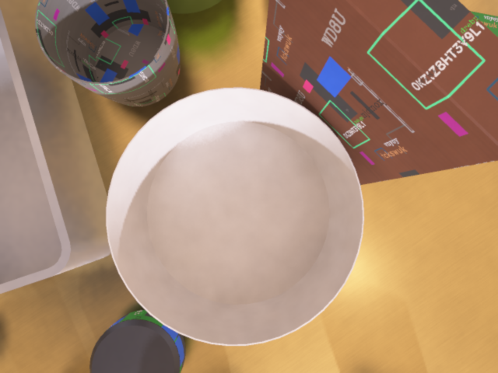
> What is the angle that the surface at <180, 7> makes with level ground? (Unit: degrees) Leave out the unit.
86
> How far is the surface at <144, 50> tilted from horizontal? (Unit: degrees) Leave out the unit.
0
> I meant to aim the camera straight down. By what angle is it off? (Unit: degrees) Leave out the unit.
4
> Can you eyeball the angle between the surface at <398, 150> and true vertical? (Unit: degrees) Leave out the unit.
0
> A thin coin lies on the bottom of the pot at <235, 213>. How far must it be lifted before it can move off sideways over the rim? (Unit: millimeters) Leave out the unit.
81
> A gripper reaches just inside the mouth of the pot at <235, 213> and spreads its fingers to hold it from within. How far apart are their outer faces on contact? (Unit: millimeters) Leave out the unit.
204
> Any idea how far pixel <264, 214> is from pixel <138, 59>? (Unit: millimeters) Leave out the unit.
219
